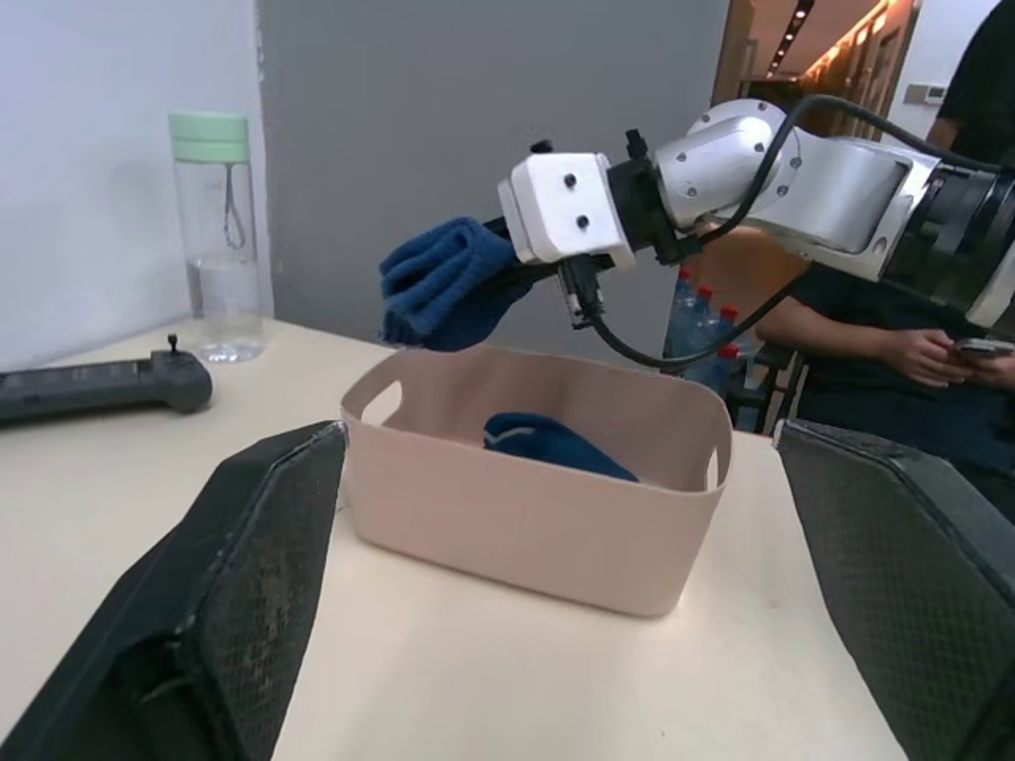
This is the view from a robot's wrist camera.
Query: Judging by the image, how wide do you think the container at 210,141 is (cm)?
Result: Roughly 7 centimeters.
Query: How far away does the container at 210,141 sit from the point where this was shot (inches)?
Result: 23 inches or so.
